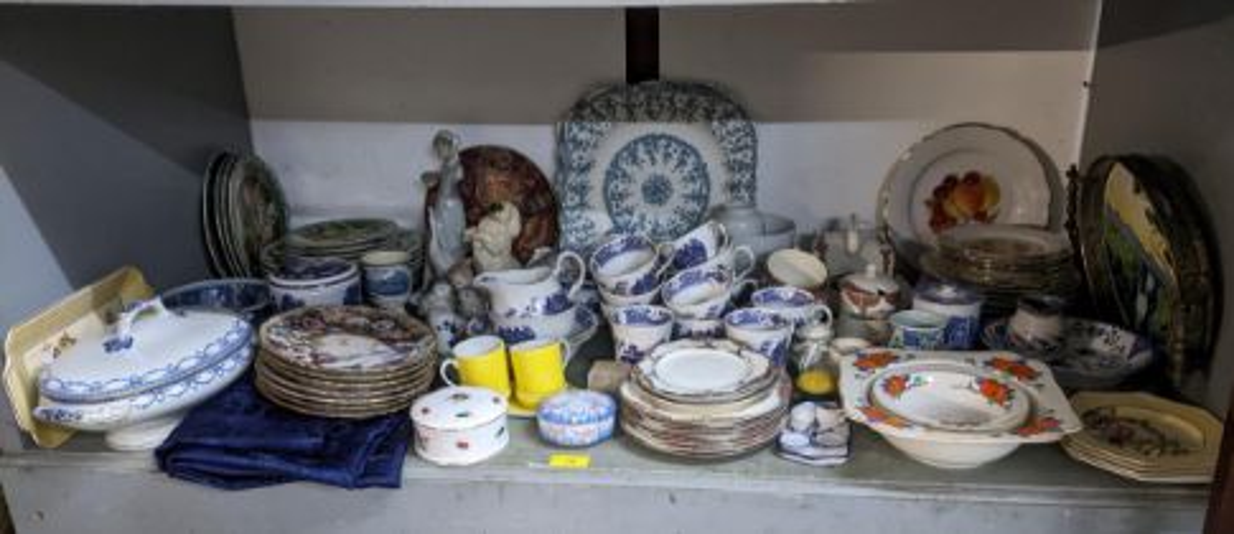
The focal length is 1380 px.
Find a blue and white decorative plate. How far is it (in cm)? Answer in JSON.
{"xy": [652, 161], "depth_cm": 196.9}
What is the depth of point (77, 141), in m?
1.666
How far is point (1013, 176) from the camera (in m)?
1.937
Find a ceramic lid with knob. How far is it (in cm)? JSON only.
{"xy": [143, 352], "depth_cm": 155.5}
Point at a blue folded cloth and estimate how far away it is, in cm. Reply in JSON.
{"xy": [281, 446], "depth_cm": 153.5}
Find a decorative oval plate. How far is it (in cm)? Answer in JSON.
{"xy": [1151, 258], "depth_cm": 161.2}
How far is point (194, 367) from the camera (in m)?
1.548
